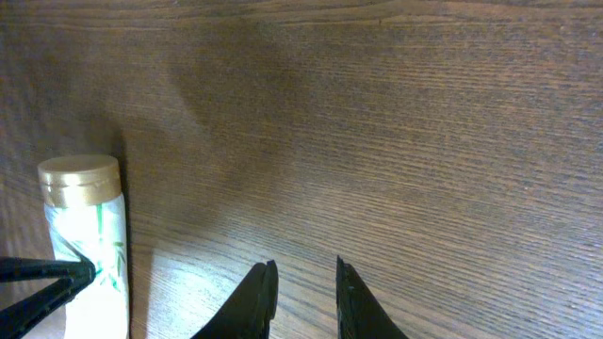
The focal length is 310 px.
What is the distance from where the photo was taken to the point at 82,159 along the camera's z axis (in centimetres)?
23.7

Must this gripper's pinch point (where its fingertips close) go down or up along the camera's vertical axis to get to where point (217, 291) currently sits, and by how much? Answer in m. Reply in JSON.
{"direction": "down", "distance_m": 0.048}

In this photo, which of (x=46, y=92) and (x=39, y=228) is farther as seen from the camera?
(x=39, y=228)

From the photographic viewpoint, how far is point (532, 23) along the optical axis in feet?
0.378

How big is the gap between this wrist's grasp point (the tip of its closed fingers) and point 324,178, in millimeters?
74

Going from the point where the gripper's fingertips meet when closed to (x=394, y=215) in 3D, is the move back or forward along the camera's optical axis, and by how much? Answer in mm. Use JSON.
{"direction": "forward", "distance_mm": 51}

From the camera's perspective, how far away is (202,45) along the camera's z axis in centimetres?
19.2

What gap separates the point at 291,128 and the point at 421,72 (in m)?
0.070

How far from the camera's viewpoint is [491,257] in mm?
128

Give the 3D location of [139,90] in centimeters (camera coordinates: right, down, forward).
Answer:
(-11.7, -5.7, 22.4)

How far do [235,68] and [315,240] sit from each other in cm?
11.1

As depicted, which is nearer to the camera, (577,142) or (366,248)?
(577,142)

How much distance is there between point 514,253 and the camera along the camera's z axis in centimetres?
12.4

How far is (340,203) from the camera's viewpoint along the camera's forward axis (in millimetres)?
158

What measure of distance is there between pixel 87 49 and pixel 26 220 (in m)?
0.211

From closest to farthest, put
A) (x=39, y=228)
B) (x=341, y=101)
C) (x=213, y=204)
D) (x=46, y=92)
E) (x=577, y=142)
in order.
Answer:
(x=577, y=142) < (x=341, y=101) < (x=213, y=204) < (x=46, y=92) < (x=39, y=228)

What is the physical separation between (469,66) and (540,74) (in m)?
0.025

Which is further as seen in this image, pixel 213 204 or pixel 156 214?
pixel 156 214

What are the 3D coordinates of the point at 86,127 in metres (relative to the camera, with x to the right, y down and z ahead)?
(-0.183, -0.035, 0.260)

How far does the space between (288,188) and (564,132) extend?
12.3 cm

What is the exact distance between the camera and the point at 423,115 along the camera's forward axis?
13.6 cm

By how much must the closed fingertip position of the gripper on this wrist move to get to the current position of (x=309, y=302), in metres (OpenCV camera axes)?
(0.006, 0.041, 0.077)

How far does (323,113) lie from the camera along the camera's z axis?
0.158 m

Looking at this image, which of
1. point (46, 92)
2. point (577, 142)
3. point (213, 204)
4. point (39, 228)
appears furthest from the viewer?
point (39, 228)

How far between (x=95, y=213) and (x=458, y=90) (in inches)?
9.79

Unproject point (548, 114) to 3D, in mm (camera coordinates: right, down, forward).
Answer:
(95, -21, 115)

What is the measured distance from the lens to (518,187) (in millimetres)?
122
